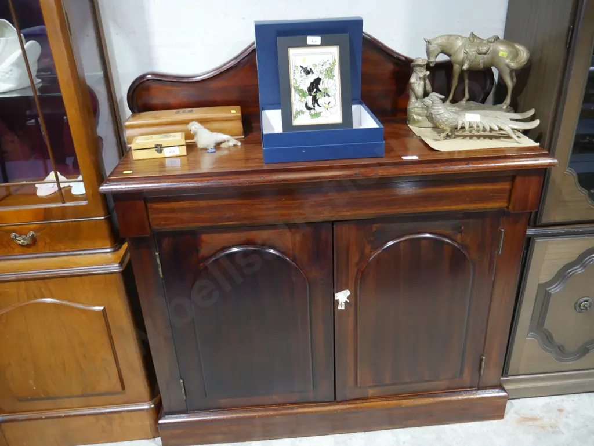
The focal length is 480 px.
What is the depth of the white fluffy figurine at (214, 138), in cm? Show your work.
Edge pixels: (188, 124), (240, 145)
Physical size: about 15.4 cm
Apparent size = sqrt((240 - 188)^2 + (145 - 124)^2) = 56 px
Distance = focal length * physical size / apparent size = 480 * 15.4 / 56 = 132.0 cm
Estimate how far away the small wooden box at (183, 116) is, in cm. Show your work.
Edge pixels: (124, 129), (242, 121)
Physical size: about 35.7 cm
Apparent size = sqrt((242 - 124)^2 + (129 - 121)^2) = 118 px
Distance = focal length * physical size / apparent size = 480 * 35.7 / 118 = 145.2 cm
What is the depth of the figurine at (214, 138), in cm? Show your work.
Edge pixels: (188, 124), (240, 146)
Physical size: about 15.4 cm
Apparent size = sqrt((240 - 188)^2 + (146 - 124)^2) = 56 px
Distance = focal length * physical size / apparent size = 480 * 15.4 / 56 = 132.0 cm
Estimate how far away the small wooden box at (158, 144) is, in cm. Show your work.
Edge pixels: (131, 148), (185, 143)
Physical size: about 14.8 cm
Apparent size = sqrt((185 - 131)^2 + (148 - 143)^2) = 54 px
Distance = focal length * physical size / apparent size = 480 * 14.8 / 54 = 131.6 cm
